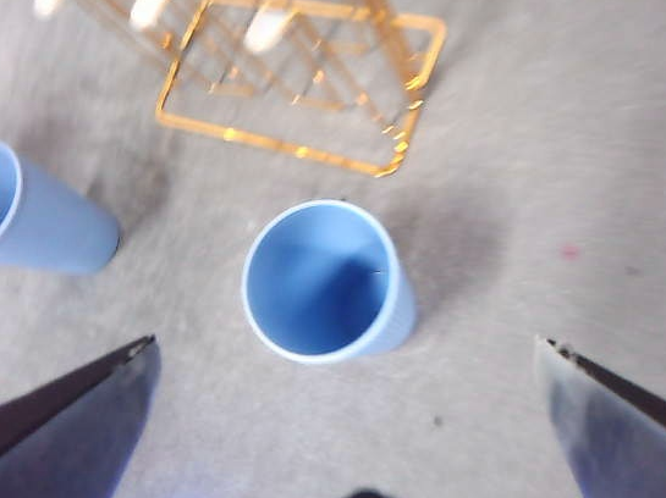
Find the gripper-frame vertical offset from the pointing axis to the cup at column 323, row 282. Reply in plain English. Move 3.0 inches down.
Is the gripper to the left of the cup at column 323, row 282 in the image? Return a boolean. false
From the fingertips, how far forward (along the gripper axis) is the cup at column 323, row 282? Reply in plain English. Still 7.9 inches.
